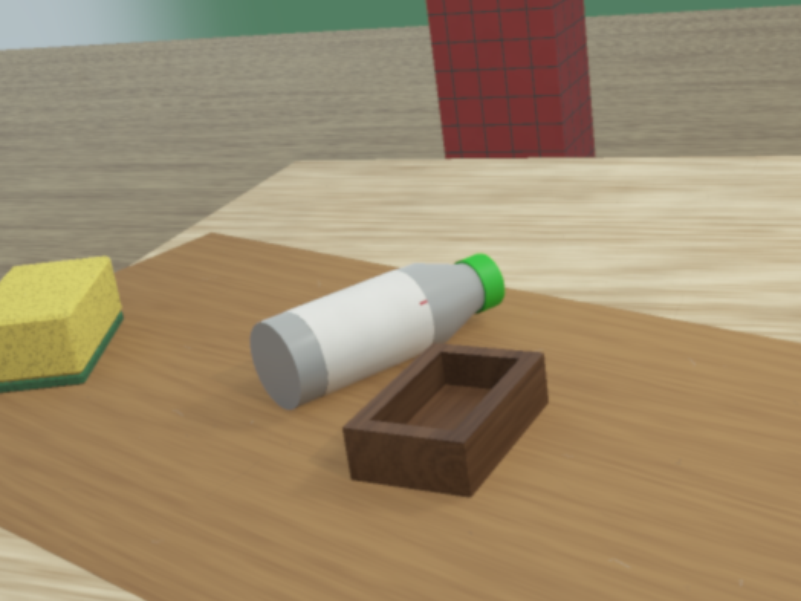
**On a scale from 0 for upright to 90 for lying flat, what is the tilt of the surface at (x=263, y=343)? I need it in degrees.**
0°

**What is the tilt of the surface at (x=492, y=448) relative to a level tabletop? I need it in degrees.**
90°

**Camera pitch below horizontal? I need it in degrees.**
21°

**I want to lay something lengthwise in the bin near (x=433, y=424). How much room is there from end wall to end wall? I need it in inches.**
3 in

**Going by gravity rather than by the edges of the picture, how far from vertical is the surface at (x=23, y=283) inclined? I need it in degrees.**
90°

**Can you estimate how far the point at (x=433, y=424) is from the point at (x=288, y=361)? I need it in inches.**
3 in

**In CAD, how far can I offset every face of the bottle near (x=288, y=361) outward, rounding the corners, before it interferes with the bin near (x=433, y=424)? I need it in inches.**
1 in

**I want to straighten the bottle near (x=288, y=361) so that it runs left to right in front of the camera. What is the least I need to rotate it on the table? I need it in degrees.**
37°

